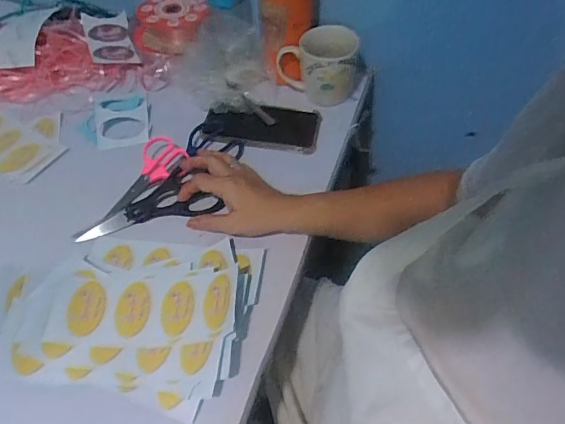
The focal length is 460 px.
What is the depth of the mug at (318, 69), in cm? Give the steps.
Edges: (276, 65), (358, 65)
Physical size parallel to the image plane ~ 12.1 cm
Size in the image = 358 - 276 = 82 px
Depth = focal length * physical size / size in the image = 460 * 12.1 / 82 = 67.9 cm
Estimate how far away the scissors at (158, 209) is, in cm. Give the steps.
Edges: (74, 237), (223, 203)
Physical size parallel to the image plane ~ 19.3 cm
Size in the image = sqrt((223 - 74)**2 + (237 - 203)**2) = 153 px
Depth = focal length * physical size / size in the image = 460 * 19.3 / 153 = 58.0 cm
